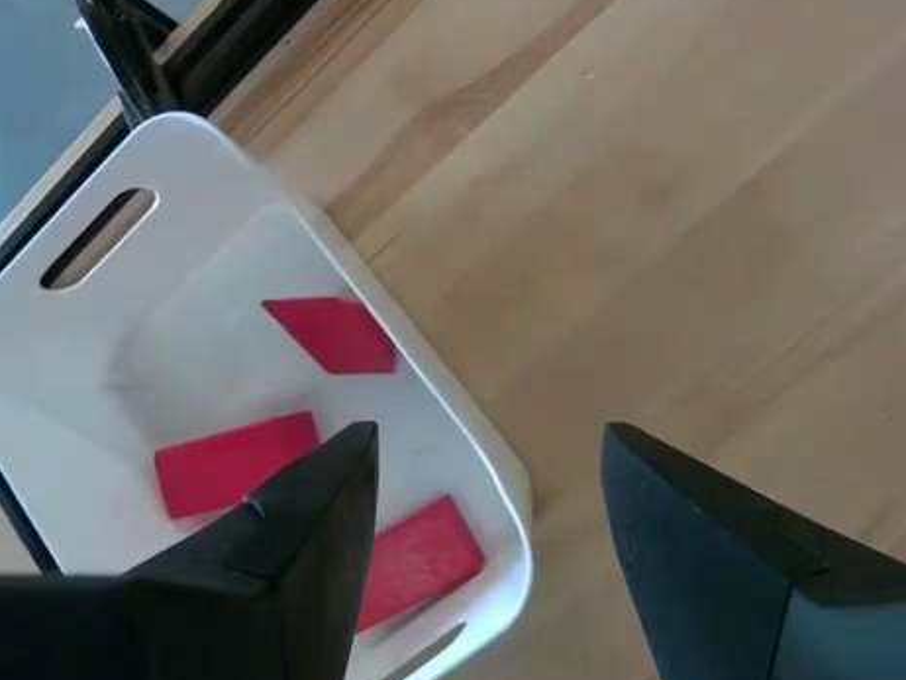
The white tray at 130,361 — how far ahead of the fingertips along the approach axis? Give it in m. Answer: 0.185 m
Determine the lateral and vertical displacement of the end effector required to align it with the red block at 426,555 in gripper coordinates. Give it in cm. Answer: 1.7 cm to the left and 11.1 cm down
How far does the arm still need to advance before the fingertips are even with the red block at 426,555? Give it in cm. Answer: 11.4 cm
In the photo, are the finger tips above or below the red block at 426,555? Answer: Above
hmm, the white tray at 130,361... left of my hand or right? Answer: Left
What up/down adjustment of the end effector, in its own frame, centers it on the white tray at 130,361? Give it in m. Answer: 0.056 m down
